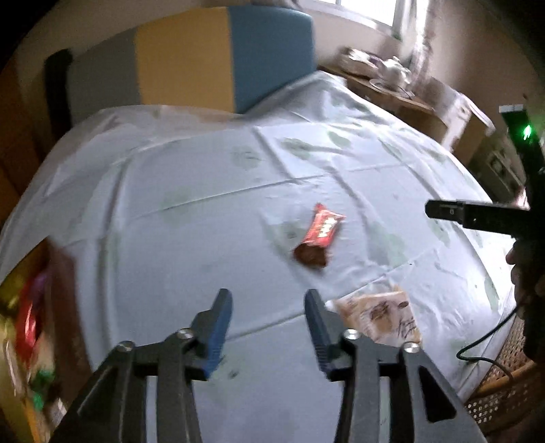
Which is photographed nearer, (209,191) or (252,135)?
(209,191)

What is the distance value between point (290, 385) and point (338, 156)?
0.334 metres

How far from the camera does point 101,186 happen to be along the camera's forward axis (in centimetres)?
26.4

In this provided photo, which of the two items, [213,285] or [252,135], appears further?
[252,135]

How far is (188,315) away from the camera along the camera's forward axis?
171 mm

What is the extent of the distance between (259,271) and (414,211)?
257mm

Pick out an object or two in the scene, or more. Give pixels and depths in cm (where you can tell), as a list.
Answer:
- red-wrapped snack bar [318,237]: 21.4 cm
- pale beige snack packet [381,319]: 15.4 cm
- gold tray [15,296]
- wicker seat [500,385]

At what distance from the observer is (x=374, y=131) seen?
39.8 cm

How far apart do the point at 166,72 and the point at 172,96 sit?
0.373ft

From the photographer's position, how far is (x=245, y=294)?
188 millimetres

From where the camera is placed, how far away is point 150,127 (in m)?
0.567

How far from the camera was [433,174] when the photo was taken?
1.099 feet

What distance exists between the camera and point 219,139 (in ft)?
1.093

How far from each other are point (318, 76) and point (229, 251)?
0.917 metres

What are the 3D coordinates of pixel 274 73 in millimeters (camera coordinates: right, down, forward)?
(32, -684, 673)

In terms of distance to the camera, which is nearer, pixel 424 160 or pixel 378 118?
pixel 424 160

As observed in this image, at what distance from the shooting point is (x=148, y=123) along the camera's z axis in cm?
58.0

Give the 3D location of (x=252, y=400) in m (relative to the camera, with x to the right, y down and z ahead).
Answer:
(-0.011, 0.130, 0.132)
